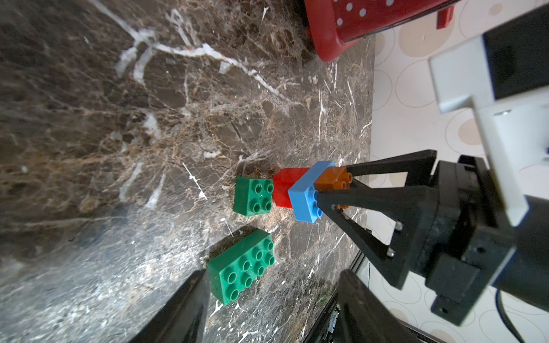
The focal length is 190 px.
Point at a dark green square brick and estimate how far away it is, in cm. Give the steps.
Pixel: (253, 196)
Endpoints: (234, 195), (271, 199)
Span in the image = √((271 - 234)² + (199 - 195)²) = 37 px
True span ≈ 3.5 cm
Distance from the camera = focal length · true span / span in the image = 190 · 3.5 / 37 = 18.0 cm
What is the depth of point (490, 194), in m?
0.113
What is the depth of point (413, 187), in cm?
12.2
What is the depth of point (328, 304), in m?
0.393
